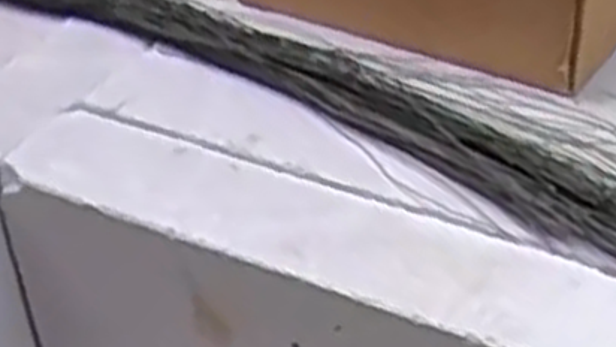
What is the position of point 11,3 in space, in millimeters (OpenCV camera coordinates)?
(-204, -117, 828)

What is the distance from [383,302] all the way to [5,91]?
308 mm

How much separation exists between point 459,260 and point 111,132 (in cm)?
23.2

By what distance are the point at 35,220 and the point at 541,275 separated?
31.0cm

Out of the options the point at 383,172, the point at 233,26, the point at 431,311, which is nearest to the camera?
the point at 431,311

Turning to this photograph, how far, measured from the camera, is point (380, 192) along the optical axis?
652mm

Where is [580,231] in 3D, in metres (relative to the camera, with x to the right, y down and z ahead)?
(0.135, 0.029, 0.597)

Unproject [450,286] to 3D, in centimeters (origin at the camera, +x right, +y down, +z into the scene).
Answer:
(7.0, 5.5, 58.6)

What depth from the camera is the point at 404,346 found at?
592mm

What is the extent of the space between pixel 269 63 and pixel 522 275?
0.721 ft

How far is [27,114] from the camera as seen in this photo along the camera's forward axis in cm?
73.0

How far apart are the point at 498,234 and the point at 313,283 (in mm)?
100

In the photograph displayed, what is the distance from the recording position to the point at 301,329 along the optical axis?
0.627m

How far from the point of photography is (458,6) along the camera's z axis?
71.1 centimetres

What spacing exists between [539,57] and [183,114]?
0.693 ft

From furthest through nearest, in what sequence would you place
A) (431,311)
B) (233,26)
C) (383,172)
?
1. (233,26)
2. (383,172)
3. (431,311)

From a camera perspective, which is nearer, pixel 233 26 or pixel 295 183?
pixel 295 183

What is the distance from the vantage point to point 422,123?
2.185 feet

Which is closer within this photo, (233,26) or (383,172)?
(383,172)

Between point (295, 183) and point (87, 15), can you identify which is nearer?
point (295, 183)

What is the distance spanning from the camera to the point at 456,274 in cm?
59.5

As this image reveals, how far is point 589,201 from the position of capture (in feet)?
1.978

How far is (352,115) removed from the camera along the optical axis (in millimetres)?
702
